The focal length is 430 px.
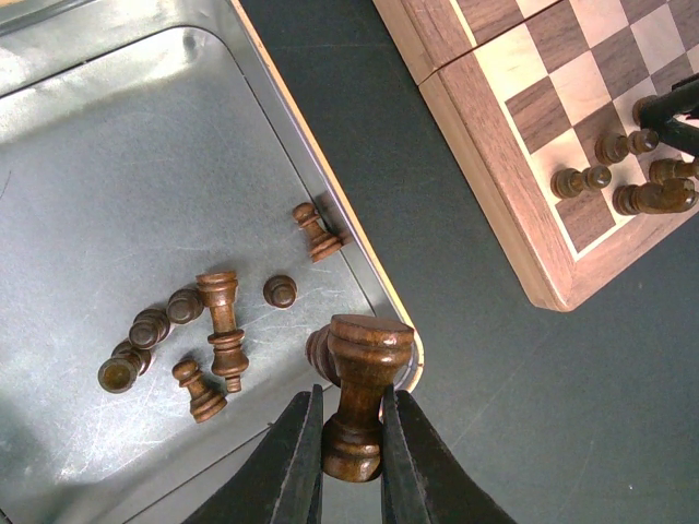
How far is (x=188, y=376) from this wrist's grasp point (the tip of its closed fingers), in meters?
0.12

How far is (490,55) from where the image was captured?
8.16 inches

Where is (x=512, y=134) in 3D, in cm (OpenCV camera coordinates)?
(8.1, -6.5, 21.3)

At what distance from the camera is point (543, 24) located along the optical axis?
0.21m

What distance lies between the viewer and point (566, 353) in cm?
25.7

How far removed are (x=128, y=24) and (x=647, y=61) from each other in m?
0.26

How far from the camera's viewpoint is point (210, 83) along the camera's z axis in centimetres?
19.4

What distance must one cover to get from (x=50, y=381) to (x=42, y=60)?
0.427ft

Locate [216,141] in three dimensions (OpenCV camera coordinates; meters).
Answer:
(-0.062, -0.056, 0.195)

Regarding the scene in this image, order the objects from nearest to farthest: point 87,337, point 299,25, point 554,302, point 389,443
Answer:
point 389,443 < point 87,337 < point 299,25 < point 554,302

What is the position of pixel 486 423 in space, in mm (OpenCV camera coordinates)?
(77, 91, 244)

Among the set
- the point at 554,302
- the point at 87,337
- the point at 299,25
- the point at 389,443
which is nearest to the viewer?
the point at 389,443

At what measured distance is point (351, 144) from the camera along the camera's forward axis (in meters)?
0.22

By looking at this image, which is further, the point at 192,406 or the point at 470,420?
the point at 470,420

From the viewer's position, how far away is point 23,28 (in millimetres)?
141

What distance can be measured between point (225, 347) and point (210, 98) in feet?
0.37

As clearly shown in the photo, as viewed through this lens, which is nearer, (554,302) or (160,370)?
(160,370)

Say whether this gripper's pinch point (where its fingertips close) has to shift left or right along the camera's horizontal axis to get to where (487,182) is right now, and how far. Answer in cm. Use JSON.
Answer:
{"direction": "right", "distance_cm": 6.9}

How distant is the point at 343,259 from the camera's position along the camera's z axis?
0.698 ft

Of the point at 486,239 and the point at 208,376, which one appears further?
the point at 486,239

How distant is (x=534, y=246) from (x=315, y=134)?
0.12 m

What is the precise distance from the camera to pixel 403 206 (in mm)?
225

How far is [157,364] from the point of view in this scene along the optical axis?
0.19m

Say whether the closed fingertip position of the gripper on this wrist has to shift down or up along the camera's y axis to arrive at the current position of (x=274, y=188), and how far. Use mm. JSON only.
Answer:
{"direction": "up", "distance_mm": 69}

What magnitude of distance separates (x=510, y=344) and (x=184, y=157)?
0.20 metres

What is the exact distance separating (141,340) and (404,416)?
130 mm

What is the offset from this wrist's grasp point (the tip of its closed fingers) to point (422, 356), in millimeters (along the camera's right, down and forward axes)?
(27, 3, 74)
